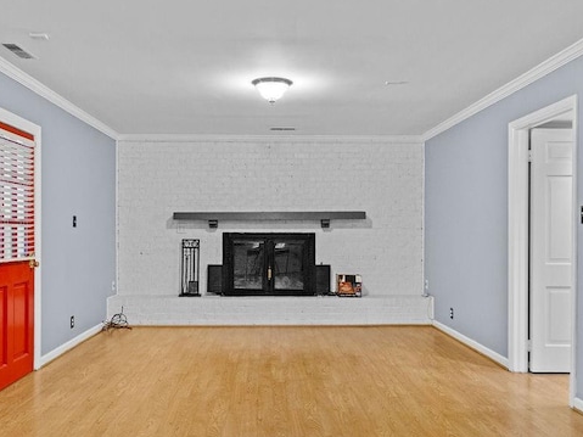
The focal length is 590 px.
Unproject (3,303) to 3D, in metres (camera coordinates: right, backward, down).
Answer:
(-2.24, -4.49, 0.66)

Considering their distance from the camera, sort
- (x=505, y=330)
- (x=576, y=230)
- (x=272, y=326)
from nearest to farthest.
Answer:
(x=576, y=230)
(x=505, y=330)
(x=272, y=326)

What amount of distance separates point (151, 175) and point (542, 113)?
17.0 ft

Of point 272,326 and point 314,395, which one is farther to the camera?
point 272,326

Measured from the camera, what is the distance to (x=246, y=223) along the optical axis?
825cm

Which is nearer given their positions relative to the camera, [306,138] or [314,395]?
[314,395]

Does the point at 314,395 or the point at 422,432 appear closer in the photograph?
the point at 422,432

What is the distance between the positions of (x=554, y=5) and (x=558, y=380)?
306cm

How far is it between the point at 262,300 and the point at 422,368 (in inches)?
114

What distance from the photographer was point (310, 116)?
688cm

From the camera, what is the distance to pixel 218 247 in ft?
27.0

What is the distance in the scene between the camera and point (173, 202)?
8216mm

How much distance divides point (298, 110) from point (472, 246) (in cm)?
238

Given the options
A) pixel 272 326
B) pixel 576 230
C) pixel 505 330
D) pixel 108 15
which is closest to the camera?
pixel 108 15

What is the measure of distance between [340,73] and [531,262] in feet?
7.66

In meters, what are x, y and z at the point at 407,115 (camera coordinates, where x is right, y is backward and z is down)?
(1.31, -6.83, -1.18)

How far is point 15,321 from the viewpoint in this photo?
15.4 ft

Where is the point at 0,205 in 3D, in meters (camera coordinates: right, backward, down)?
(-2.23, -4.44, -0.10)

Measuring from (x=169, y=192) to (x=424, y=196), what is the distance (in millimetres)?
3560

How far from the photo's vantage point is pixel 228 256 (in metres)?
8.14

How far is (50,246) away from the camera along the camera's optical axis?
18.0ft

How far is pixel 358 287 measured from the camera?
807 cm

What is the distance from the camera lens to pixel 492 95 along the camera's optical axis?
18.8 feet
